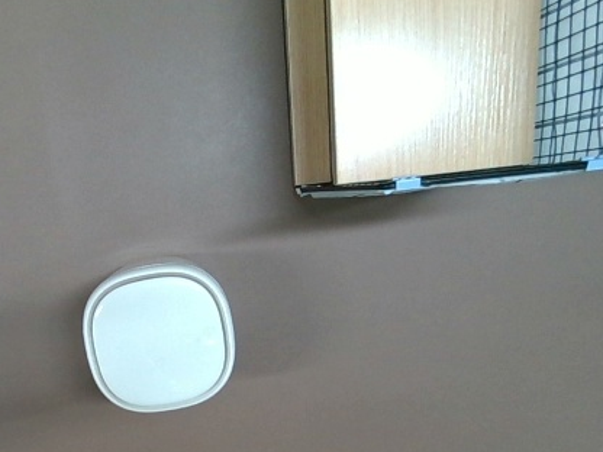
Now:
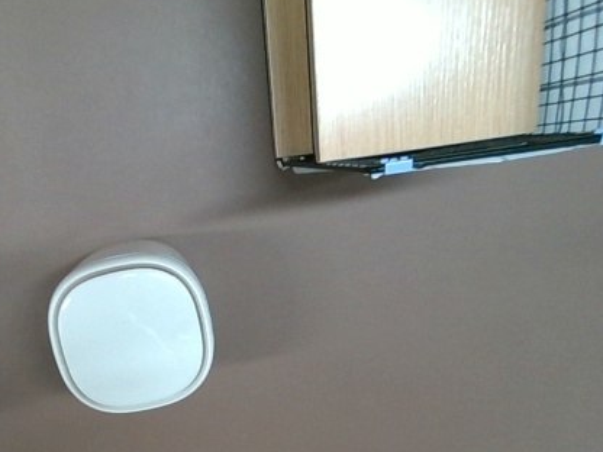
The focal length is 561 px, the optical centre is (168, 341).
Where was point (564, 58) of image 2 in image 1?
[555, 99]
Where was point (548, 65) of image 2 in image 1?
[542, 105]
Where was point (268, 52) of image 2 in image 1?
[291, 91]
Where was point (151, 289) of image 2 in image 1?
[179, 295]
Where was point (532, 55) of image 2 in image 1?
[528, 96]
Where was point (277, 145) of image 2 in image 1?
[296, 173]
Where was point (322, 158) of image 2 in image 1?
[339, 181]
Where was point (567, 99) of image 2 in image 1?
[559, 134]
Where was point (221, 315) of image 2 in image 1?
[239, 330]
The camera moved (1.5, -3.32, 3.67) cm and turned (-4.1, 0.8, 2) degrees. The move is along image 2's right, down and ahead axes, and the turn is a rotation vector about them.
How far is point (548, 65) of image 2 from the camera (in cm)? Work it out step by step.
In image 1: (542, 105)
Lens distortion: small
Without the rotation = (542, 105) rotated by (4.1, -0.8, -2) degrees = (534, 45)
Disparity in y = 45 - 65 = -20 px
Pixels from centre = 45 - 341 = -296 px
Depth = (focal length · move down - pixels from centre · move ahead) / disparity = (561 · (-3.32) - (-296) · 3.67) / (-20) = (-1862.52 - (-1086.32)) / (-20) = -776.2 / (-20) = 38.8 cm
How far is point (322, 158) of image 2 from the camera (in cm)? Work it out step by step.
In image 1: (339, 181)
Lens distortion: small
Without the rotation = (339, 181) rotated by (4.1, -0.8, -2) degrees = (328, 131)
Disparity in y = 131 - 158 = -27 px
Pixels from centre = 131 - 341 = -210 px
Depth = (focal length · move down - pixels from centre · move ahead) / disparity = (561 · (-3.32) - (-210) · 3.67) / (-27) = (-1862.52 - (-770.7)) / (-27) = -1091.82 / (-27) = 40.4 cm
